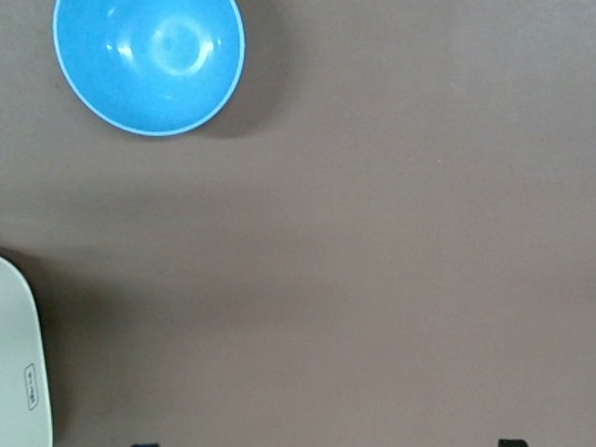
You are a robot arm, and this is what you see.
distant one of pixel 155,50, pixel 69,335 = pixel 69,335
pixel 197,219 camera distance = 0.51 m
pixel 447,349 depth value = 0.51 m
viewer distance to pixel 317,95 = 0.47 m
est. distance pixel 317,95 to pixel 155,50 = 0.13 m
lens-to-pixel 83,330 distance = 0.54 m
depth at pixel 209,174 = 0.50 m
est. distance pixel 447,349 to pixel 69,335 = 0.35 m
